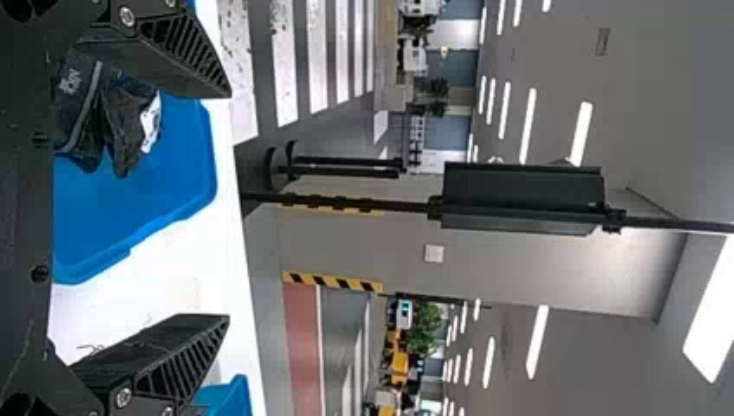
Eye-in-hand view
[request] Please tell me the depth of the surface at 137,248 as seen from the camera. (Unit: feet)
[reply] around 1.5 ft
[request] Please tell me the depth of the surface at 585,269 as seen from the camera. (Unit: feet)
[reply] around 8.2 ft
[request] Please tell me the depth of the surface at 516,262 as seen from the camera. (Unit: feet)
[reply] around 8.4 ft
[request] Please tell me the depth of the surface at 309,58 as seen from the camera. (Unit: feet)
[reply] around 10.4 ft
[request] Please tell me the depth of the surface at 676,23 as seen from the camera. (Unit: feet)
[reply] around 8.5 ft
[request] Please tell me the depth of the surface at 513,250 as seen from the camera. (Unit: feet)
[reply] around 8.3 ft
